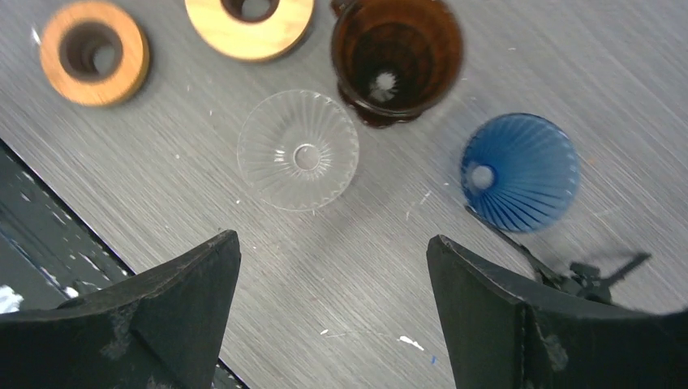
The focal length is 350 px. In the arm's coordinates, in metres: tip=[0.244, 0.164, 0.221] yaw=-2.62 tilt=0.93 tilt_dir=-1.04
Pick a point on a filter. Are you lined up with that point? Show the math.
Filter: at (519, 162)
Spot straight below the gripper: (336, 227)
Offset right in the picture ≈ 0.167 m
Offset up in the picture ≈ 0.061 m
Picture right, in the arm's axes = (cos(yaw), sin(yaw)) = (cos(-2.62), sin(-2.62)) = (-0.867, -0.498)
Picture up, in the arm's axes = (-sin(yaw), cos(yaw)) = (0.498, -0.867)
Move = offset right × picture right + offset up × picture up = 0.167 × (-0.867, -0.498) + 0.061 × (0.498, -0.867) = (-0.114, -0.136) m
Goal = tip + move = (0.244, 0.164) + (-0.114, -0.136) = (0.130, 0.028) m
Distance to move = √((-0.114)² + (-0.136)²) = 0.177 m
Lined up (within 0.02 m)? 0.177 ≥ 0.02, so no
